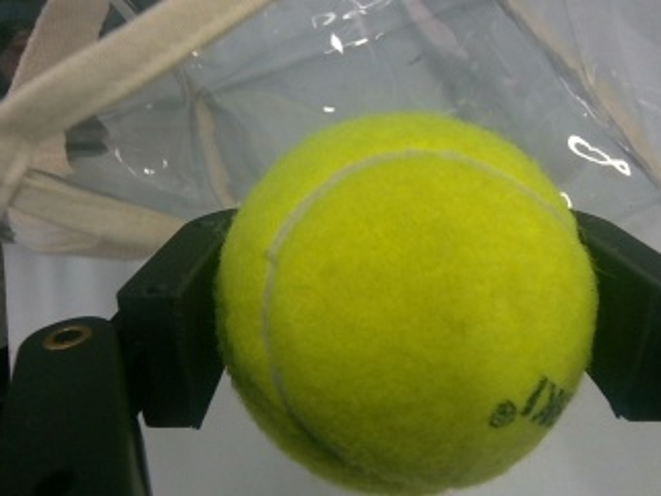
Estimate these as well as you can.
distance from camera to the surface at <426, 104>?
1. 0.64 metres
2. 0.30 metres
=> 2
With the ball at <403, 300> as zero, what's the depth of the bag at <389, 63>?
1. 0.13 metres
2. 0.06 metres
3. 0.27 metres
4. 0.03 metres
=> 3
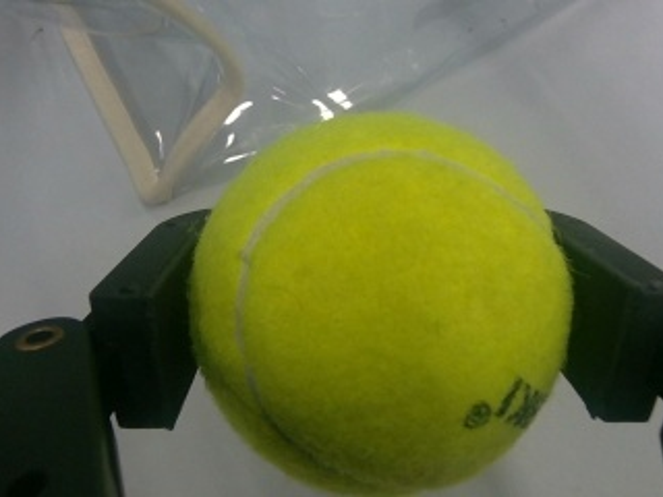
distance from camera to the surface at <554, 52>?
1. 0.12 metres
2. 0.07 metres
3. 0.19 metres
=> 3
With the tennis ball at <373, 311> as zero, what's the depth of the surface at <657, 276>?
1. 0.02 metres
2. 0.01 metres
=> 1
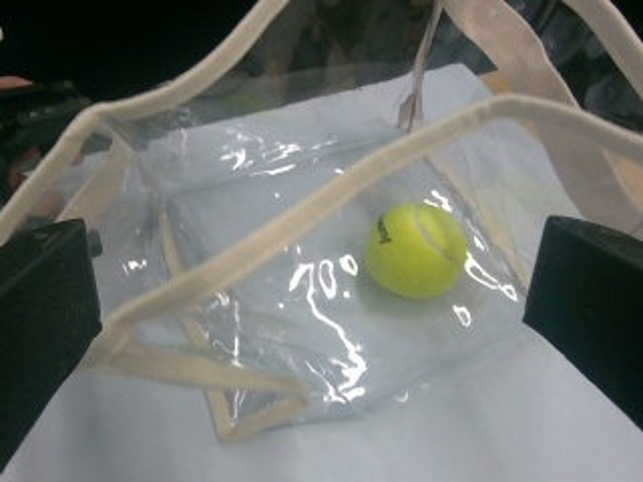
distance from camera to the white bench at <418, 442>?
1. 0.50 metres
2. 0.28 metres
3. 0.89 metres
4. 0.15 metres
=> 2
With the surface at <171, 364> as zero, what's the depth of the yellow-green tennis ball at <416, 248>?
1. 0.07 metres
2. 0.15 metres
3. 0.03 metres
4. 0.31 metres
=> 2
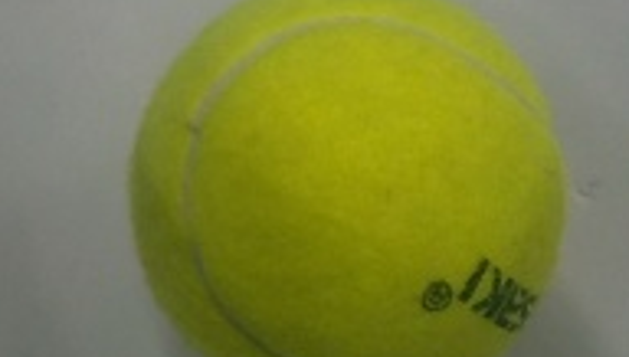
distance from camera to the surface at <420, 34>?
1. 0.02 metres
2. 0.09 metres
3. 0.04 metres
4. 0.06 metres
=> 2
